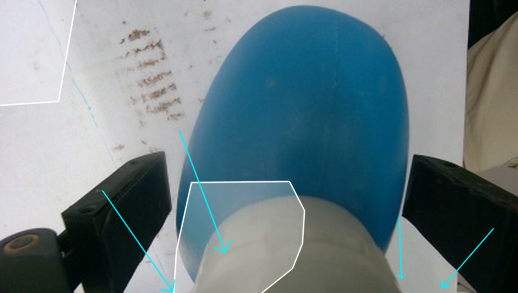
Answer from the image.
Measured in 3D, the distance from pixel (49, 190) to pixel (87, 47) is 13.7 centimeters.
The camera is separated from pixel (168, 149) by 22.7 centimeters.
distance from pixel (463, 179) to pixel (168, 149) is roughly 20.4 centimeters
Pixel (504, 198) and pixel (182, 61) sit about 19.8 centimeters from each other.
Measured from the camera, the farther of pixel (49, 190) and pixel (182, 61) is pixel (49, 190).
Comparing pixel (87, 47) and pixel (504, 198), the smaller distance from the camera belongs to pixel (504, 198).
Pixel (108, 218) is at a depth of 6.2 centimeters.
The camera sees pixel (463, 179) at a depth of 7.5 centimeters.
